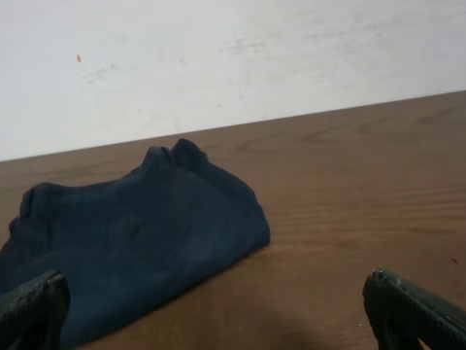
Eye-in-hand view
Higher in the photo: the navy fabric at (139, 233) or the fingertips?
the navy fabric at (139, 233)
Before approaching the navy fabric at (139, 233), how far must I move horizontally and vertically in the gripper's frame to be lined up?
left by 0.080m and down by 0.122m
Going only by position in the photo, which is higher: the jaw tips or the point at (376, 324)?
the jaw tips
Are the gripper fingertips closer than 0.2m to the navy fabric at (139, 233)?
no
